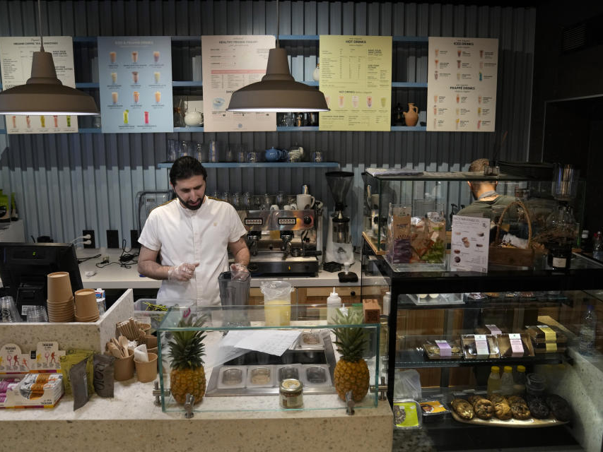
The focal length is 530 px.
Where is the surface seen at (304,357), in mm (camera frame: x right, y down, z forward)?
(11, 509, 2055)

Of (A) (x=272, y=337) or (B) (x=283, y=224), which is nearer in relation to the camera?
(A) (x=272, y=337)

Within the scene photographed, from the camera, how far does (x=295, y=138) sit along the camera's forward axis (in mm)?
4461

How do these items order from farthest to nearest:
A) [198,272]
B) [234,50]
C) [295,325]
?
[234,50] → [198,272] → [295,325]

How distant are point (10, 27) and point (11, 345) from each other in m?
3.26

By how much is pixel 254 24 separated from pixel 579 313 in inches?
128

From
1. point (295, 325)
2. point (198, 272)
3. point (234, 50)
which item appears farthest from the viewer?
point (234, 50)

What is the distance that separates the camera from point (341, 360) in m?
1.87

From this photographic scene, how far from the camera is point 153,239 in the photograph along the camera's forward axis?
122 inches

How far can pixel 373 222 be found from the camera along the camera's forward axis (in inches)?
93.0

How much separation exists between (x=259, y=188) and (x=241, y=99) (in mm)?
2323

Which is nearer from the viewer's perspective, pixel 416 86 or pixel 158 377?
pixel 158 377

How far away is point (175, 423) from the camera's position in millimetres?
1812

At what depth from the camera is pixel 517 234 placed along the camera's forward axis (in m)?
2.13

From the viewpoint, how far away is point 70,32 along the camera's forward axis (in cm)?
423

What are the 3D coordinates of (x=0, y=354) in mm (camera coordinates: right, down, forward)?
(-1149, 490, 2000)

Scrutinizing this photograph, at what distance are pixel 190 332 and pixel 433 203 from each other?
1060mm

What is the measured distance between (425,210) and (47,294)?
1.67 metres

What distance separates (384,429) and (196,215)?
1740mm

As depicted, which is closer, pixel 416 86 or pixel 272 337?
pixel 272 337

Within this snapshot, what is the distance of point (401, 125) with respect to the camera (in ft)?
14.2

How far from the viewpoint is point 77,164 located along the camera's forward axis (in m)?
4.45

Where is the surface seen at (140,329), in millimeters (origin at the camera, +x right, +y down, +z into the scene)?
(-693, 445, 2262)
